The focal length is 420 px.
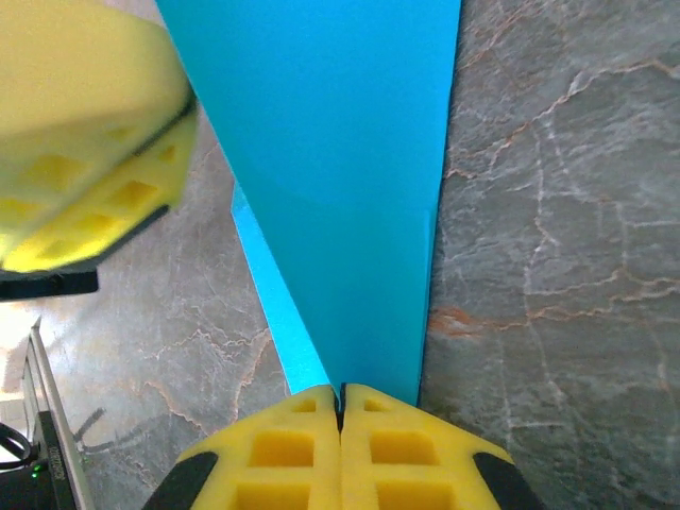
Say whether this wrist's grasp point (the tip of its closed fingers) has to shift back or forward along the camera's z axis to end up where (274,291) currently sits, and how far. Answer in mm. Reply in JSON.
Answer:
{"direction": "forward", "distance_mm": 31}

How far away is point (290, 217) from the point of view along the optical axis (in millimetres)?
89

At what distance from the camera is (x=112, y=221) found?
98 mm

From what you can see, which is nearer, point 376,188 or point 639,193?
point 639,193

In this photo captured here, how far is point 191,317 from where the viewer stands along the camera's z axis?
7.15 inches

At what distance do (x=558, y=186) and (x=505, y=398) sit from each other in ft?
0.130

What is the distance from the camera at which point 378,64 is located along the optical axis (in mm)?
90

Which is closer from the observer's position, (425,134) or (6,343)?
(425,134)

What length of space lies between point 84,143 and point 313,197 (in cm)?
4.3

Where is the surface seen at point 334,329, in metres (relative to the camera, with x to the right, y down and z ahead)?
(-0.002, 0.017, 0.091)

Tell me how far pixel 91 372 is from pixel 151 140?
0.951 ft

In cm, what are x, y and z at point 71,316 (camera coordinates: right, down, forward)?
(-25.0, 5.9, 37.8)

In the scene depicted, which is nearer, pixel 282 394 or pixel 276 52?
pixel 276 52

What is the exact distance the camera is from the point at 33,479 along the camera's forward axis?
32.5 centimetres

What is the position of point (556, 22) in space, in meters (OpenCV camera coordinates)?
(0.039, -0.043, 0.077)

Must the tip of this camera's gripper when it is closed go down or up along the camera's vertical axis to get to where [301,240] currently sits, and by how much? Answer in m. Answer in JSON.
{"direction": "up", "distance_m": 0.038}

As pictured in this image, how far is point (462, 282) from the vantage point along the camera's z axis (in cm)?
8.5

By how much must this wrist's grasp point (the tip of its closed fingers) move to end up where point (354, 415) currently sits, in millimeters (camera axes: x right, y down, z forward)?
(1, -5, -18)

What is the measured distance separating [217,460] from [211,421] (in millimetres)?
106

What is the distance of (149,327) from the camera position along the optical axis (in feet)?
0.726

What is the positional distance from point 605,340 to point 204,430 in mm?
148

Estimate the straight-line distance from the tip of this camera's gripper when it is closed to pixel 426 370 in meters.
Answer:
0.020

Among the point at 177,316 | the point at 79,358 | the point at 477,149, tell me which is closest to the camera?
the point at 477,149

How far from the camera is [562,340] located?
0.230 feet

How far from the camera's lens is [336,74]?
0.090 metres

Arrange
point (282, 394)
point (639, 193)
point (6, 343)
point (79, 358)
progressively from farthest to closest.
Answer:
1. point (6, 343)
2. point (79, 358)
3. point (282, 394)
4. point (639, 193)

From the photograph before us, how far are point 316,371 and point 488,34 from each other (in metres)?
0.088
